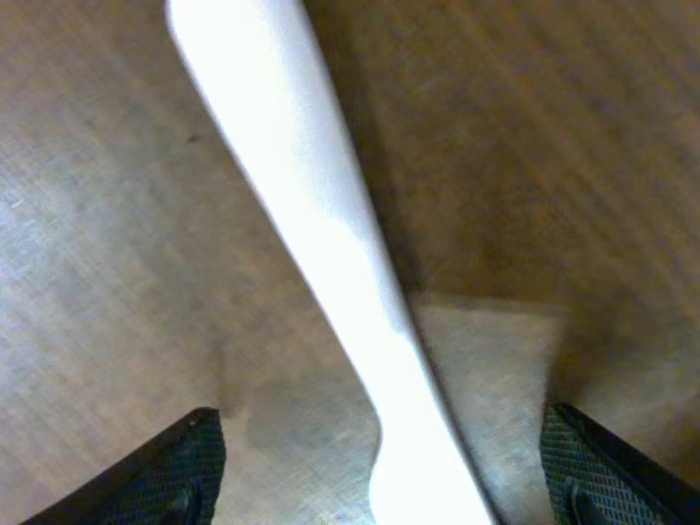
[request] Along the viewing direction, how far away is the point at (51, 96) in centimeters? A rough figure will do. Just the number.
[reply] 10
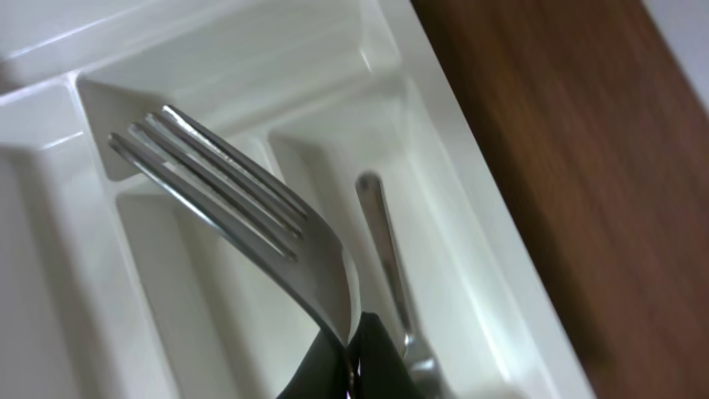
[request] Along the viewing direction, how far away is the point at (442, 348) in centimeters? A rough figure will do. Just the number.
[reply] 25
